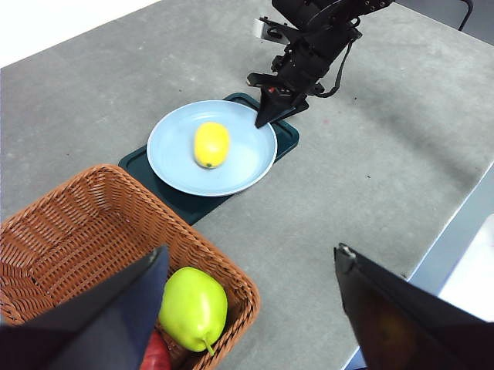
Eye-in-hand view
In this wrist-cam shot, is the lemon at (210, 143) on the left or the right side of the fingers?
left
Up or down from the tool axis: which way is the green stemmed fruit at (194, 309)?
down
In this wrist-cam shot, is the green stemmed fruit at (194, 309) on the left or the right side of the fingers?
left
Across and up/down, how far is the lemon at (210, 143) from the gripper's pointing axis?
6.4 cm to the left; 5.3 cm down
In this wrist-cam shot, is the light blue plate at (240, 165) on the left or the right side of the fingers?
left
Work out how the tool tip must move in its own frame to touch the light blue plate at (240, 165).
2.1 cm to the left; 9.4 cm down; 42.8 cm forward
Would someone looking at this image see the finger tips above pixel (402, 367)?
yes
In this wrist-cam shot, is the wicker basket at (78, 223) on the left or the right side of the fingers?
left
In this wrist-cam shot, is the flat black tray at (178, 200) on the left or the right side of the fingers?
left
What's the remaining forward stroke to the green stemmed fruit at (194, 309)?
17.4 cm
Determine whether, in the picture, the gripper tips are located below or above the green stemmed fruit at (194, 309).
above
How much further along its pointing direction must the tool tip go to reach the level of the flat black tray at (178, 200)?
37.0 cm
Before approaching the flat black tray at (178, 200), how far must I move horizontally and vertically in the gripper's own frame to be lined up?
11.0 cm to the left; 13.1 cm down
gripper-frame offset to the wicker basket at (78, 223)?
23.6 cm to the left; 14.4 cm down; 32.1 cm forward
